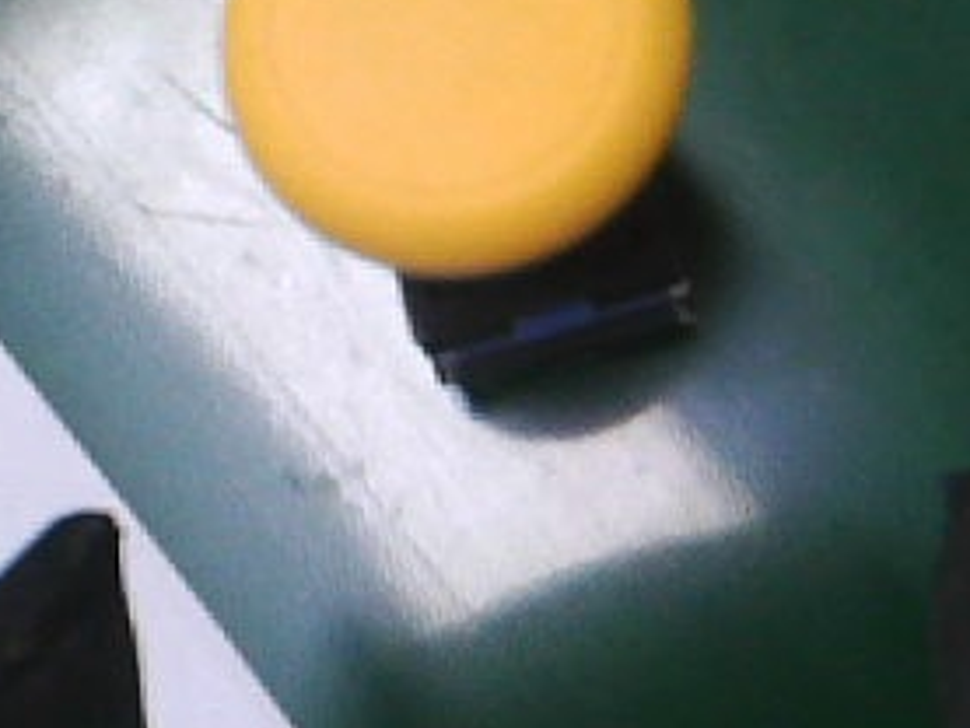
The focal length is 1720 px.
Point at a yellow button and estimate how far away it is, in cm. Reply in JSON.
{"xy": [463, 5], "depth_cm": 13.2}
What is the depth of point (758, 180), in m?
0.206
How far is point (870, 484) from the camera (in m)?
0.196
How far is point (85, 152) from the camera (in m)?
0.215
